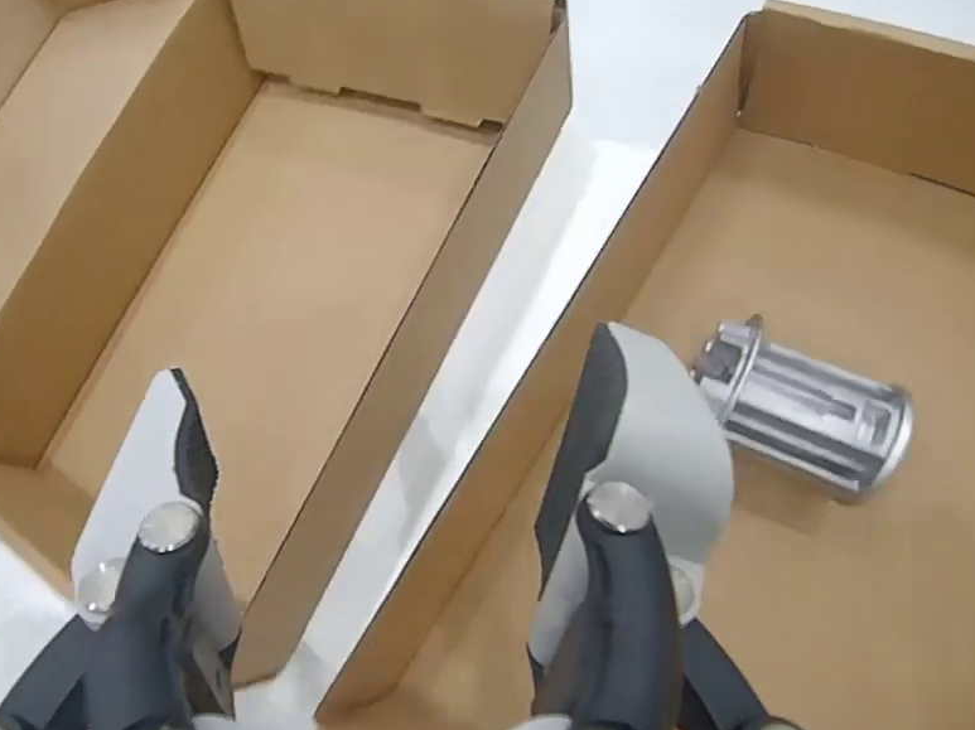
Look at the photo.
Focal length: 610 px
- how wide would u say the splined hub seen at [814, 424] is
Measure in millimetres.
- roughly 39 mm
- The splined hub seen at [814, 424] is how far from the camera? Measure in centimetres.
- roughly 20.6 cm
